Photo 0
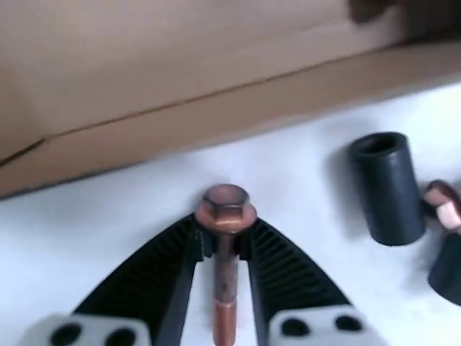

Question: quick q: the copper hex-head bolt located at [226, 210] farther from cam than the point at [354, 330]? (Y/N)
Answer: Y

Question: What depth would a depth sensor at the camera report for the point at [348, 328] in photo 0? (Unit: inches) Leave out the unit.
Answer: 3.0

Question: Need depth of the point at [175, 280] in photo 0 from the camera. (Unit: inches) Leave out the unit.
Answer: 3.6

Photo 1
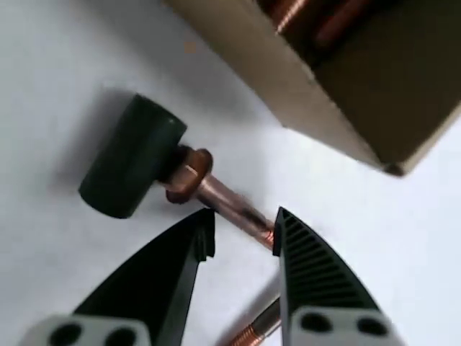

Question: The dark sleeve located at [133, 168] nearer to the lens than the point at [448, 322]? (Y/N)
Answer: Y

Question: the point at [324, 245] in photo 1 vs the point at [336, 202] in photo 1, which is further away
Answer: point at [336, 202] in photo 1

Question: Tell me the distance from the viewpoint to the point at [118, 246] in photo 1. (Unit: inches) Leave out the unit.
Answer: 5.5

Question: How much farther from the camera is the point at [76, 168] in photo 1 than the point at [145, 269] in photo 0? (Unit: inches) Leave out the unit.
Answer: 1.2

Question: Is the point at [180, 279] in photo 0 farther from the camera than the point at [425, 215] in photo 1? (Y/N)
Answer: N

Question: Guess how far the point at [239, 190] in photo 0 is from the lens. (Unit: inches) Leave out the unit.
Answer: 4.8

